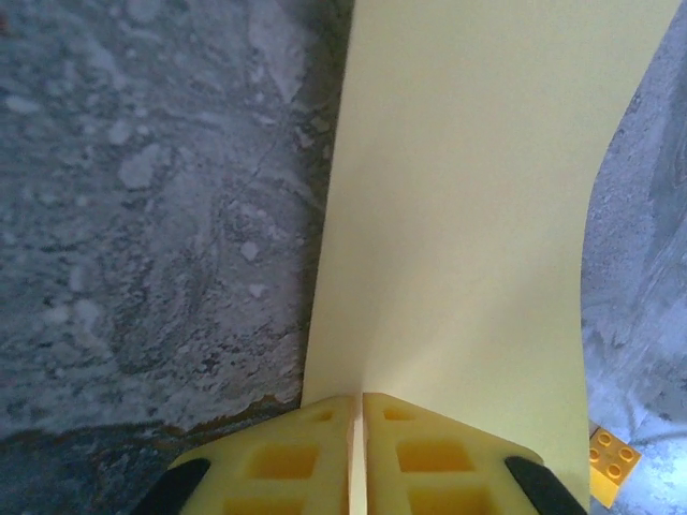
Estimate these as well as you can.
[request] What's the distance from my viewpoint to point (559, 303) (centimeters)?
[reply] The camera is 13.9 centimeters from point (559, 303).
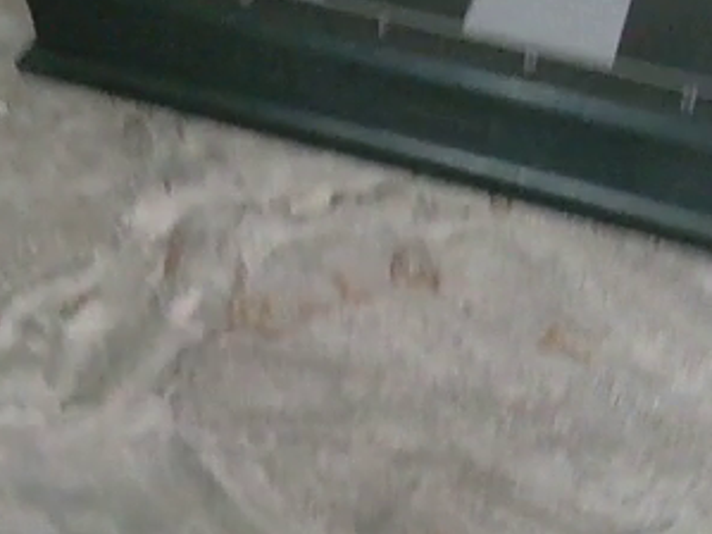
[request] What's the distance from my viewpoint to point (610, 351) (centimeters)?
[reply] The camera is 23.6 centimeters from point (610, 351).
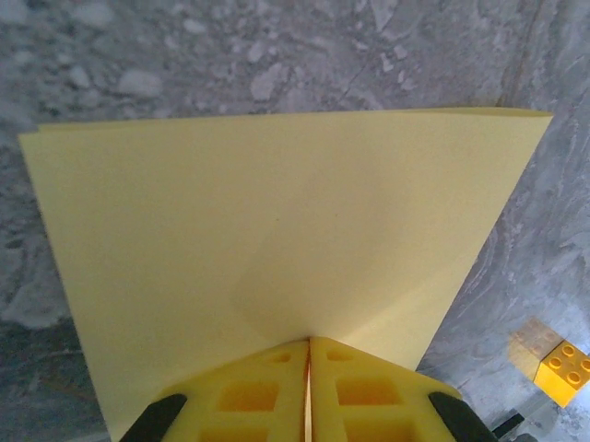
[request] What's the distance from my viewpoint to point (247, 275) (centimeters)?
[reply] The camera is 6.6 centimeters from point (247, 275).
